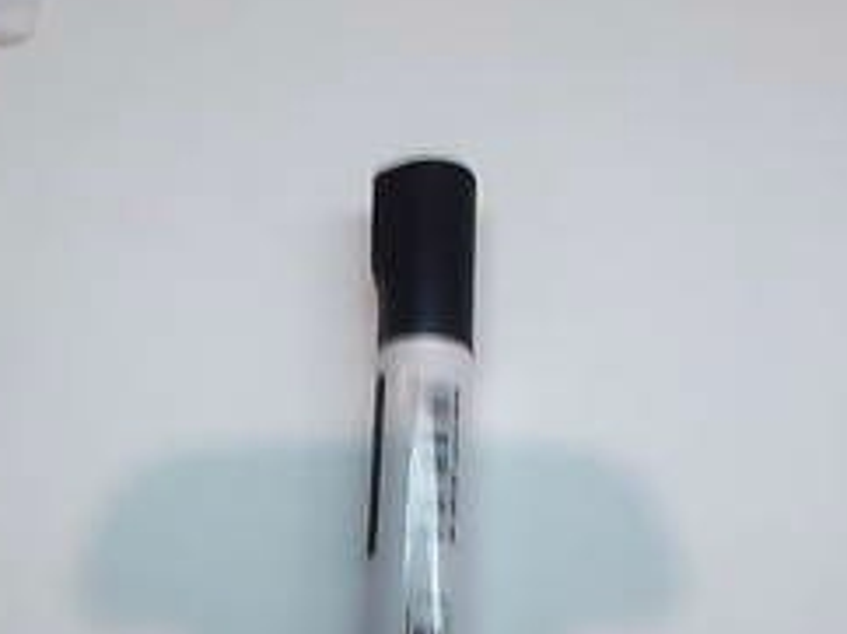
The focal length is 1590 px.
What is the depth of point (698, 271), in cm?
26.2
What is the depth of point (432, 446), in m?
0.238
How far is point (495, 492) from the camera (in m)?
0.248
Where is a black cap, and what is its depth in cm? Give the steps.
Location: (425, 197)
Opposite edges: (372, 253), (474, 253)
Apparent size = 474 − 372 = 102 px
Actual size ≈ 1.6 cm
Depth = focal length × actual size / apparent size = 1590 × 1.6 / 102 = 24.9 cm
